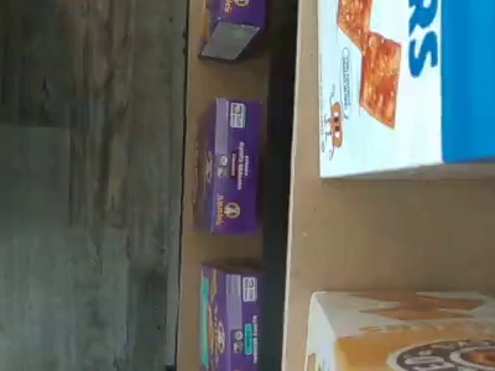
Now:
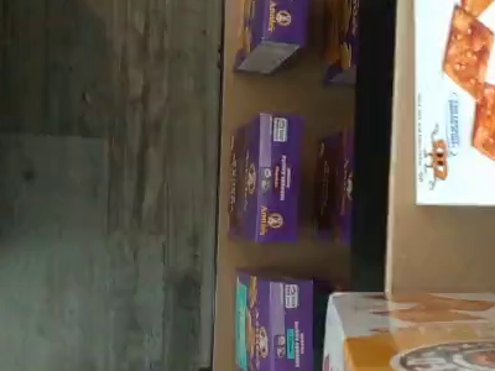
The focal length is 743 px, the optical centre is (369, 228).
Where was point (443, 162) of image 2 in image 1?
[339, 127]
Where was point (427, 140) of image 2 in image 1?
[327, 104]
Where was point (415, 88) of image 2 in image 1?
[318, 49]
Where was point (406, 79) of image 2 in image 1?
[309, 39]
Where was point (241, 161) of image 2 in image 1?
[202, 150]
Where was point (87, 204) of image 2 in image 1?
[48, 196]
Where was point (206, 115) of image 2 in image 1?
[172, 104]
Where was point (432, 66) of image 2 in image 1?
[329, 20]
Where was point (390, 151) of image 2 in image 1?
[295, 120]
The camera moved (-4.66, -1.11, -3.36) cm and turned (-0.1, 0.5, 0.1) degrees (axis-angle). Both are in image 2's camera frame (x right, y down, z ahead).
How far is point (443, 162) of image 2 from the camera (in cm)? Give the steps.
In image 1: (339, 127)
Lens distortion: small
Without the rotation = (339, 127) rotated by (0.1, -0.5, -0.1) degrees = (332, 126)
Shift in x = 332 - 443 = -111 px
Pixels from centre = 332 - 369 = -37 px
Depth = (focal length * move right - pixels from centre * move ahead) / shift = (743 * (-4.66) - (-37) * (-3.36)) / (-111) = (-3462.38 - 124.32) / (-111) = -3586.7 / (-111) = 32.3 cm
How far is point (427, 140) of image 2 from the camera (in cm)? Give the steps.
In image 1: (327, 104)
Lens distortion: small
Without the rotation = (327, 104) rotated by (0.1, -0.5, -0.1) degrees = (320, 103)
Shift in x = 320 - 427 = -107 px
Pixels from centre = 320 - 369 = -49 px
Depth = (focal length * move right - pixels from centre * move ahead) / shift = (743 * (-4.66) - (-49) * (-3.36)) / (-107) = (-3462.38 - 164.64) / (-107) = -3627.02 / (-107) = 33.9 cm
